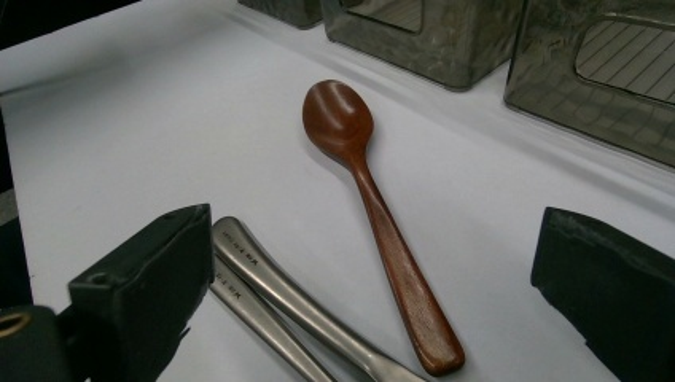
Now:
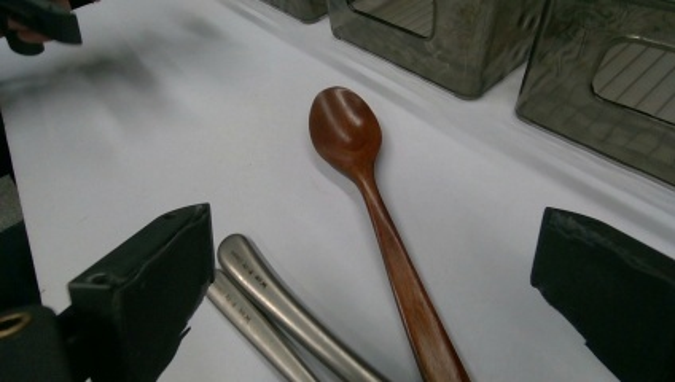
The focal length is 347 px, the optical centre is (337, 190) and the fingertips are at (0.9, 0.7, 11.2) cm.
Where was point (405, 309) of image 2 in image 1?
[395, 281]
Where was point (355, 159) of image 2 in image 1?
[347, 145]
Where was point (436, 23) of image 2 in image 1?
[425, 18]
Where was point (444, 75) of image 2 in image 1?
[435, 70]
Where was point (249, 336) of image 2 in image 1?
[238, 311]
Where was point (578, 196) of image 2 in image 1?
[567, 175]
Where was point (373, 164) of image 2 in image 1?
[365, 149]
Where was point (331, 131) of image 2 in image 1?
[324, 120]
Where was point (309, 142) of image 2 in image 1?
[302, 131]
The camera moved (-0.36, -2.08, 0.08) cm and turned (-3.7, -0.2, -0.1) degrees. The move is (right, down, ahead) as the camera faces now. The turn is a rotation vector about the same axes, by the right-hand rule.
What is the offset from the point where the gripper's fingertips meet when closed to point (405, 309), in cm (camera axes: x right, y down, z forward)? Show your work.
Match in image 1: (395, 281)
Lens distortion: small
Without the rotation = (395, 281) rotated by (3.7, 0.2, 0.1) degrees = (395, 258)
Parallax in y = 258 - 309 = -51 px
Pixels from centre = 258 - 190 = 68 px
Depth = (focal length · move down - pixels from centre · move ahead) / parallax = (347 · (-2.08) - 68 · 0.08) / (-51) = (-721.76 - 5.44) / (-51) = -727.2 / (-51) = 14.3 cm
Right of the camera = (x - centre x) · depth / focal length = (405 - 337) · 14.3 / 347 = 2.8 cm
Down from the camera = (y - centre y) · depth / focal length = (309 - 190) · 14.3 / 347 = 4.9 cm
From the fingertips = (right, down, depth) - fingertips = (2.8, 4.9, 14.3) - (0.9, 0.7, 11.2) = (1.9, 4.2, 3.1) cm
Between the fingers? no
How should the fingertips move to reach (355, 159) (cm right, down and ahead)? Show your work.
Match in image 1: (347, 145)
Lens distortion: small
Without the rotation = (347, 145) rotated by (3.7, 0.2, 0.1) degrees = (348, 122)
Parallax in y = 122 - 159 = -37 px
Pixels from centre = 122 - 190 = -68 px
Depth = (focal length · move down - pixels from centre · move ahead) / parallax = (347 · (-2.08) - (-68) · 0.08) / (-37) = (-721.76 - (-5.44)) / (-37) = -716.32 / (-37) = 19.4 cm
Right of the camera = (x - centre x) · depth / focal length = (355 - 337) · 19.4 / 347 = 1.0 cm
Down from the camera = (y - centre y) · depth / focal length = (159 - 190) · 19.4 / 347 = -1.7 cm
From the fingertips = (right, down, depth) - fingertips = (1.0, -1.7, 19.4) - (0.9, 0.7, 11.2) = (0.1, -2.4, 8.2) cm
Between the fingers? no
